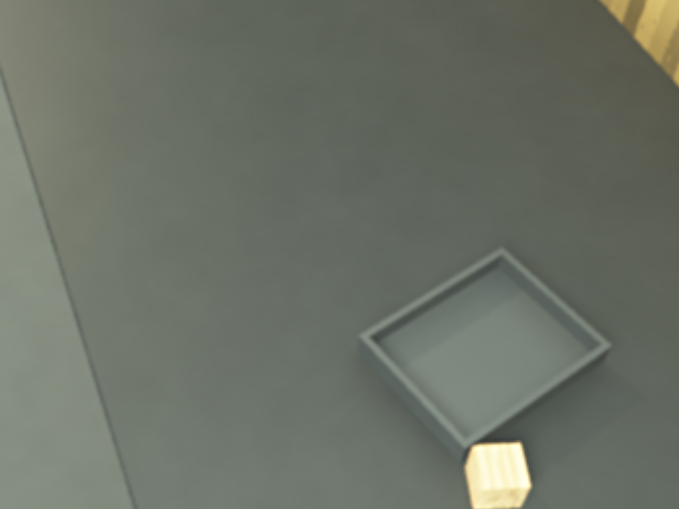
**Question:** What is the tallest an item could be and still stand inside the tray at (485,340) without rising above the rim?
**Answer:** Roughly 0.6 inches.

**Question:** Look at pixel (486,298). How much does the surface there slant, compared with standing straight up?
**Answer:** Roughly 90 degrees.

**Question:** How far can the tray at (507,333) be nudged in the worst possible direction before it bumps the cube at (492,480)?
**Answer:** Roughly 0.2 inches.

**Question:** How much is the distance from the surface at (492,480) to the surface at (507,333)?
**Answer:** Roughly 5.4 inches.

